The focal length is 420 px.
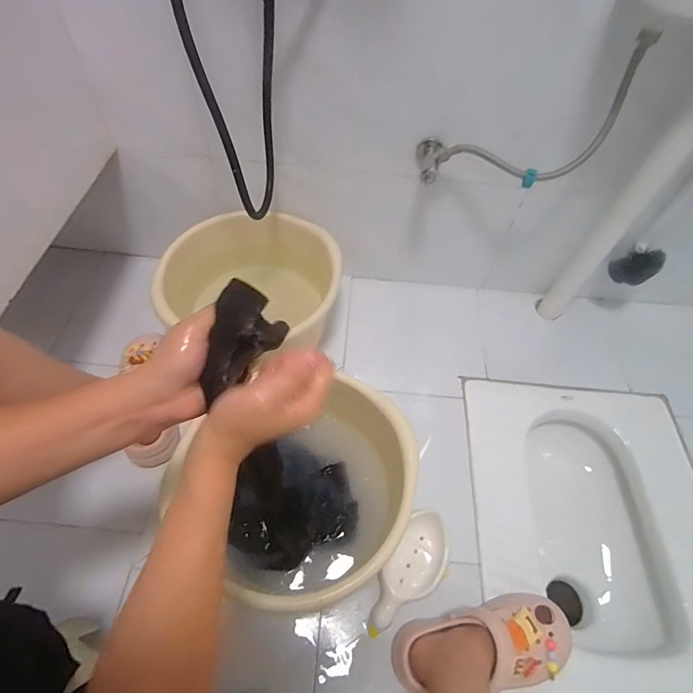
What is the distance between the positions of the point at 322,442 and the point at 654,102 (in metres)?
0.735

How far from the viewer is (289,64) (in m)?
0.648

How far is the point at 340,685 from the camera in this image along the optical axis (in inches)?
23.19

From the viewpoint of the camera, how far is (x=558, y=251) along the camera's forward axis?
2.941ft

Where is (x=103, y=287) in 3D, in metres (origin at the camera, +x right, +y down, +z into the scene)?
(-0.601, -0.146, 1.027)

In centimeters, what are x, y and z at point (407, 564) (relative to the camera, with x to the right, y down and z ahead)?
(9.4, 33.6, 63.9)

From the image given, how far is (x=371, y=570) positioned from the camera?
510 millimetres

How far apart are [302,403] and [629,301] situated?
40.19 inches

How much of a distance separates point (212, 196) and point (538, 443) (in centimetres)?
89.3

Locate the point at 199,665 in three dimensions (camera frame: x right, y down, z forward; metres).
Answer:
(-0.093, 0.202, 0.263)

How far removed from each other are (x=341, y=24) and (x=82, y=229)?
728 mm

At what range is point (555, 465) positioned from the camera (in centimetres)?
85.0

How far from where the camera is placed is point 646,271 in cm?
83.7

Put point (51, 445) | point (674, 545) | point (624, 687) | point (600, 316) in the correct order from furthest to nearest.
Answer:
point (600, 316)
point (674, 545)
point (624, 687)
point (51, 445)

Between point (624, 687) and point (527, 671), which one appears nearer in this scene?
point (527, 671)

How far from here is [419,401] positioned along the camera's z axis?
848mm

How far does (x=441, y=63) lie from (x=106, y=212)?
757 millimetres

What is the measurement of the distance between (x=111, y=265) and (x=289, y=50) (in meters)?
0.692

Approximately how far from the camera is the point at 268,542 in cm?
63.7

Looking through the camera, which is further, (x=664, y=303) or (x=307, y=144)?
(x=664, y=303)

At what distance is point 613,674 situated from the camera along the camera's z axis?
62.6 centimetres

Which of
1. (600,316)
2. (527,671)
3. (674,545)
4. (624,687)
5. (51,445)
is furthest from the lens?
(600,316)

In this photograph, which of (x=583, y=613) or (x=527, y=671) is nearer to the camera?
(x=527, y=671)
